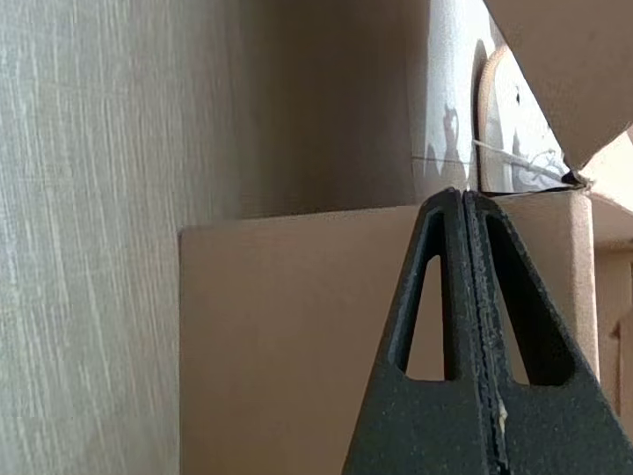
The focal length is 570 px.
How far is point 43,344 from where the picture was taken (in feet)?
0.47

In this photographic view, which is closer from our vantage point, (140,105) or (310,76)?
(140,105)

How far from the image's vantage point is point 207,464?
17.8 centimetres

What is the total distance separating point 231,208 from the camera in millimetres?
214

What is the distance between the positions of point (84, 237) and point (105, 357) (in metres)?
0.03

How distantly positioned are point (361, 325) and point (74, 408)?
72mm

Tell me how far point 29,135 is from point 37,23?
0.092ft

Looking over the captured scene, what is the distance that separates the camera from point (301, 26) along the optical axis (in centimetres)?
26.6

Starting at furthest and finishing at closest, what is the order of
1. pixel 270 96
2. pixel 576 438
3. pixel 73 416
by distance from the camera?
pixel 270 96, pixel 73 416, pixel 576 438

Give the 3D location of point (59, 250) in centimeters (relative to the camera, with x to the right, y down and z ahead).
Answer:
(-6.1, 0.3, 15.0)

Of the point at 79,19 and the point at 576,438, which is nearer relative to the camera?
the point at 576,438

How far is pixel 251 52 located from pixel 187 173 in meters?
0.06

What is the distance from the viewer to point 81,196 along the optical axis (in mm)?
157

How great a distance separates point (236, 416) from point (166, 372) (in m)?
0.03

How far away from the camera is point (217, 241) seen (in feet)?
0.58

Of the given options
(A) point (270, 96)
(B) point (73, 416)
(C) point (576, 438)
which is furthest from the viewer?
(A) point (270, 96)

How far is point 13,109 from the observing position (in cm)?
14.2

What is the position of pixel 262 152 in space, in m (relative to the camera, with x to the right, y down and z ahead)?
(-0.021, -0.034, 0.233)

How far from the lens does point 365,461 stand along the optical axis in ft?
0.23

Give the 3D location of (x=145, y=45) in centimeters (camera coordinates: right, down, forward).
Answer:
(-5.0, -5.7, 18.0)

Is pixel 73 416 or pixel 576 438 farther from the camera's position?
pixel 73 416

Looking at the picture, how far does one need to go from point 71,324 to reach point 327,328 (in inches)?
2.47

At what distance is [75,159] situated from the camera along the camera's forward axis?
156 millimetres
